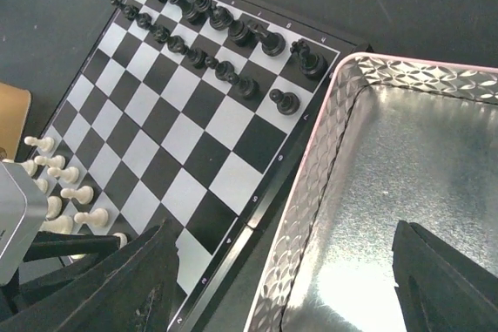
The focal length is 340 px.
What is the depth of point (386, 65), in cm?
18.2
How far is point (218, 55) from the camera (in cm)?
27.2
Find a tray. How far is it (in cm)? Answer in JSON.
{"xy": [444, 146], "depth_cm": 19.1}
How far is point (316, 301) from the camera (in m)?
0.20
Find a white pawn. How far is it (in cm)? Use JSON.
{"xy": [82, 194], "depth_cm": 29.2}
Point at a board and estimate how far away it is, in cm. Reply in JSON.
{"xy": [167, 144], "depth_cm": 27.2}
